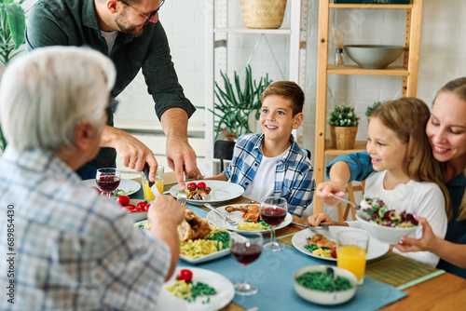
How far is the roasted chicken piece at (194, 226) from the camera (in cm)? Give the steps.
Edge pixels: (177, 227), (211, 227)
Real size ~ 10.6 cm
Apparent size = 211 - 177 = 34 px
Focal length ~ 490 px
Depth = focal length * real size / apparent size = 490 * 10.6 / 34 = 152.8 cm
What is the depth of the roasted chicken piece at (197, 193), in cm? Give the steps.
Edge pixels: (188, 192), (208, 194)
Real size ~ 8.5 cm
Apparent size = sqrt((208 - 188)**2 + (194 - 192)**2) = 20 px
Depth = focal length * real size / apparent size = 490 * 8.5 / 20 = 208.2 cm
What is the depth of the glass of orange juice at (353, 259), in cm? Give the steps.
Edge pixels: (365, 231), (358, 283)
Real size ~ 14.1 cm
Apparent size = sqrt((365 - 358)**2 + (283 - 231)**2) = 52 px
Depth = focal length * real size / apparent size = 490 * 14.1 / 52 = 132.9 cm
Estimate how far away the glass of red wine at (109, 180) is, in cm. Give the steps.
Edge pixels: (108, 167), (108, 197)
Real size ~ 11.7 cm
Apparent size = 197 - 167 = 30 px
Depth = focal length * real size / apparent size = 490 * 11.7 / 30 = 191.1 cm
